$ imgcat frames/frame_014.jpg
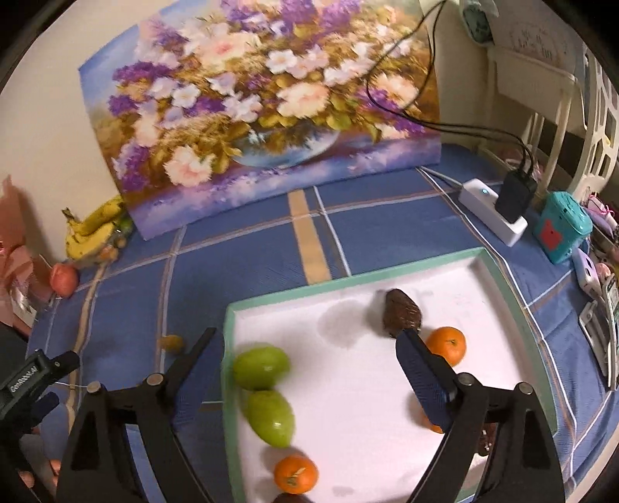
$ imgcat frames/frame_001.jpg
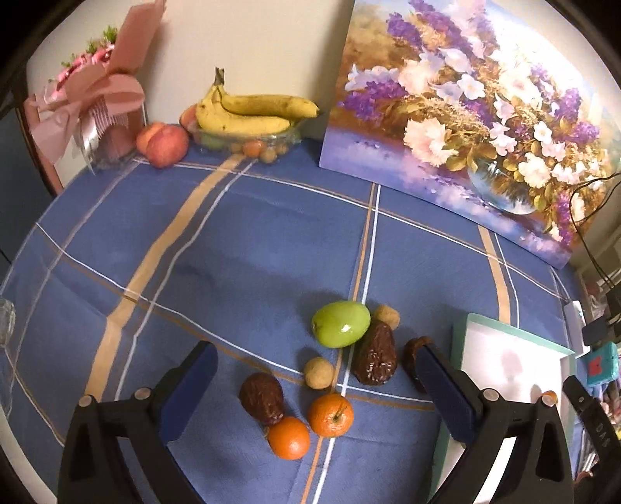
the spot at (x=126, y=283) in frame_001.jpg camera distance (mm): 206
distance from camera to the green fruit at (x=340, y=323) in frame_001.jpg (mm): 188
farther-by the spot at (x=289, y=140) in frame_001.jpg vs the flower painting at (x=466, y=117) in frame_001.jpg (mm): 96
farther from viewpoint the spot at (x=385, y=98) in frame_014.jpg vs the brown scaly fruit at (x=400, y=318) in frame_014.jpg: spot at (x=385, y=98) in frame_014.jpg
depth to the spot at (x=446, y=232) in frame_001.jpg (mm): 311
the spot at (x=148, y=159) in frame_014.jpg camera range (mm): 294
